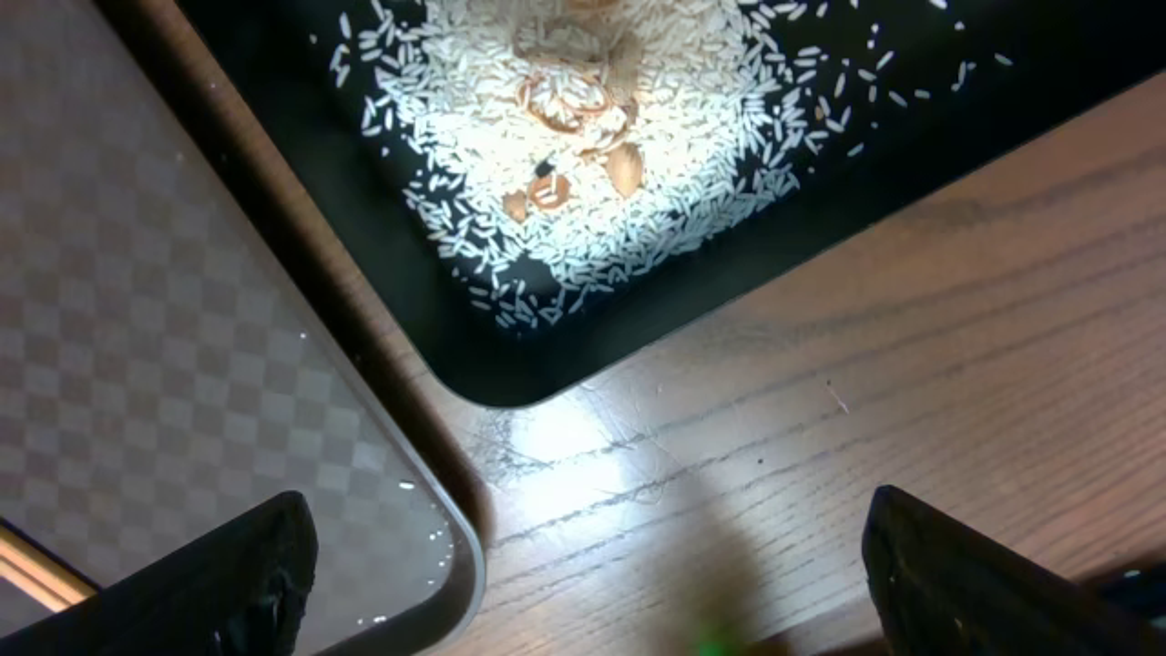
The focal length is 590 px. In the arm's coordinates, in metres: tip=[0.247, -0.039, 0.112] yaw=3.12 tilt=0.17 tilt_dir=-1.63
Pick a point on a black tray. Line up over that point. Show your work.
Black tray: at (1083, 51)
Where the gripper would land: (576, 361)
Gap right in the picture ~ 0.155 m
Gap up in the picture ~ 0.094 m
Picture right, in the arm's axes = (cos(yaw), sin(yaw)) = (cos(3.12), sin(3.12)) = (-1.000, 0.022)
Picture up, in the arm's axes = (-sin(yaw), cos(yaw)) = (-0.022, -1.000)
Move = gap right * picture right + gap up * picture up = 0.155 * (-1.000, 0.022) + 0.094 * (-0.022, -1.000) = (-0.157, -0.091) m
Goal = tip + move = (0.247, -0.039) + (-0.157, -0.091) = (0.090, -0.130) m
Length of the move = sqrt((-0.157)**2 + (-0.091)**2) = 0.181 m
Already lined up (within 0.02 m)? 0.181 >= 0.02, so no
